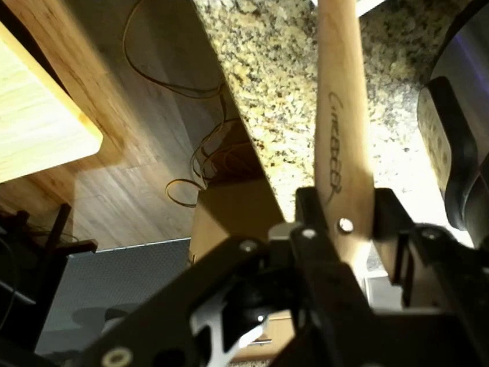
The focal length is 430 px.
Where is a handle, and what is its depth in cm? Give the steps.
Location: (345, 186)
Opposite edges: (316, 122), (368, 120)
Span in pixels = √((368 - 316)² + (122 - 120)²) = 52 px
Physical span ≈ 2.0 cm
Distance = focal length · physical span / span in pixels = 430 · 2.0 / 52 = 16.5 cm
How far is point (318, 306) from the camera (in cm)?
8.9
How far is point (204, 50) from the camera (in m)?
1.423
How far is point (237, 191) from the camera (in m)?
1.788
